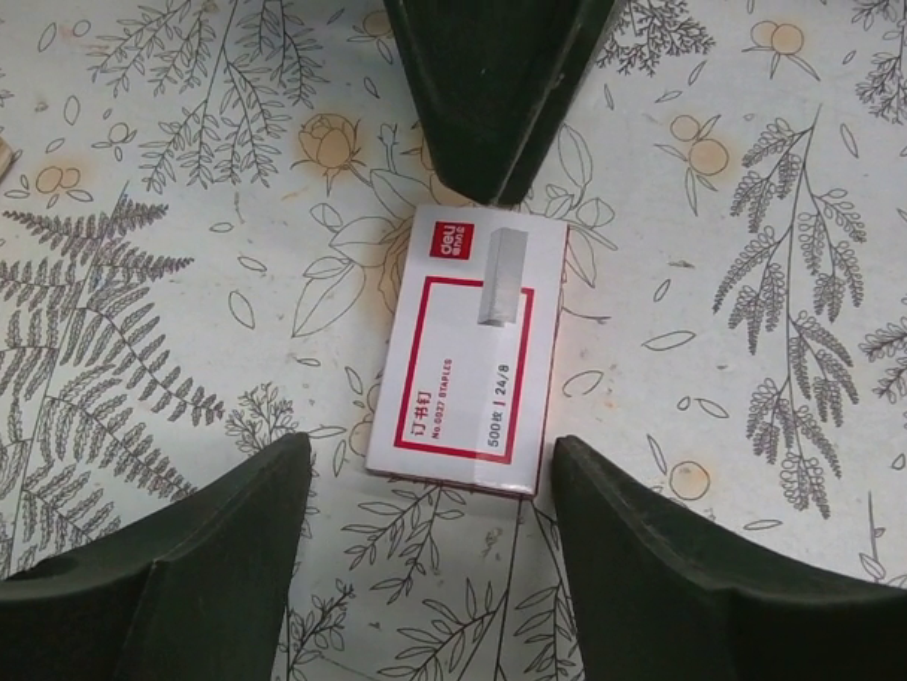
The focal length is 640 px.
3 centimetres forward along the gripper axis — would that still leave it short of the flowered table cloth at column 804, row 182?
Yep
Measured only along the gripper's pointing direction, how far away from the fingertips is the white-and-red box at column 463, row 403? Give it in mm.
6
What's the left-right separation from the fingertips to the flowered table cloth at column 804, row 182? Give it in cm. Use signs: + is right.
10.0
